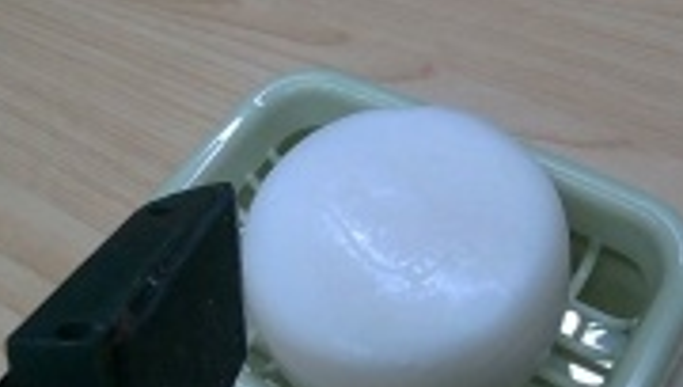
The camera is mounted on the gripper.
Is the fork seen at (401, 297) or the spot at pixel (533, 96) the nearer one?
I'd need a view that shows the fork, and this one doesn't.

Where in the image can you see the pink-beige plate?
I don't see any pink-beige plate in this image.

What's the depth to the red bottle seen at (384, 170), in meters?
I don't see the red bottle anywhere in the frame.

